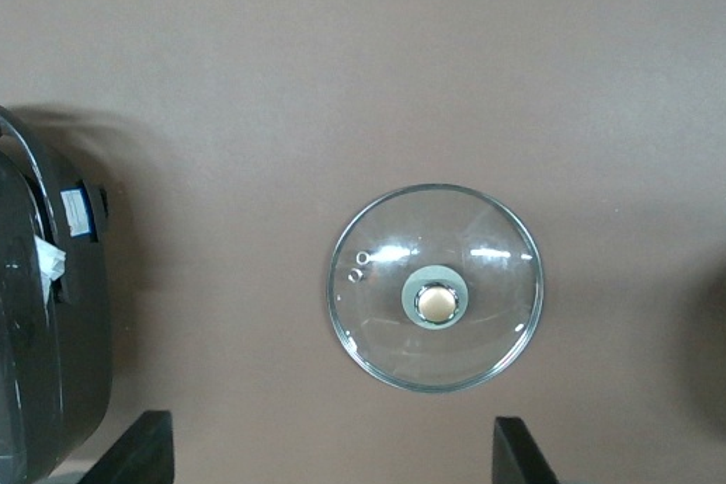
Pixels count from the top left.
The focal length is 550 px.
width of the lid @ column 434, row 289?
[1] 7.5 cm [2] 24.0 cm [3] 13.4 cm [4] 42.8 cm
[2]
